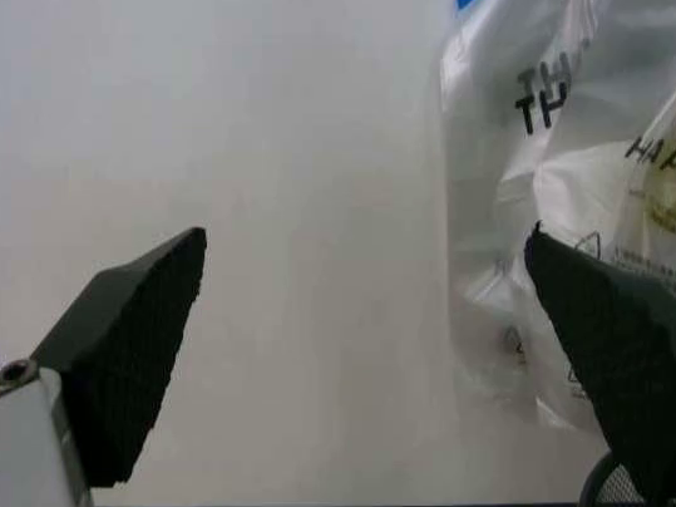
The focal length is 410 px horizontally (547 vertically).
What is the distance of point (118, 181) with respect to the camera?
0.495m

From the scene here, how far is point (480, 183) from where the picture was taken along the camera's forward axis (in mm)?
430

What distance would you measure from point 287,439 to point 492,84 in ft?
1.351

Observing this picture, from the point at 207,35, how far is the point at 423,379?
401 millimetres

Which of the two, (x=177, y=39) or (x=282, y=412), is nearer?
(x=177, y=39)

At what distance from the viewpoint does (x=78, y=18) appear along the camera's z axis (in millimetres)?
457

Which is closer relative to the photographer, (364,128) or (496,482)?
(364,128)

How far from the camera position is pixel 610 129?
357 millimetres

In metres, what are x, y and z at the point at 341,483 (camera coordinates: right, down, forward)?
(0.005, 0.235, 0.560)

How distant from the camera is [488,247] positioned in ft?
1.455

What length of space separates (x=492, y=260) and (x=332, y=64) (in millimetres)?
237

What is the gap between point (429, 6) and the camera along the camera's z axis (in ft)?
1.402

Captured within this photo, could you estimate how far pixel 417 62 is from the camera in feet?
1.443

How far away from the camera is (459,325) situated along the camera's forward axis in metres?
0.463

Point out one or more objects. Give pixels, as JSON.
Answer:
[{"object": "garbage bag", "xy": [583, 190]}]

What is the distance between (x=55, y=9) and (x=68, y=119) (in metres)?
0.094

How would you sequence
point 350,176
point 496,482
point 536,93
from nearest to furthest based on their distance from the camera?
point 536,93
point 350,176
point 496,482

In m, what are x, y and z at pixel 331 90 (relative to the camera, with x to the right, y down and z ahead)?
(-0.007, -0.136, 0.453)
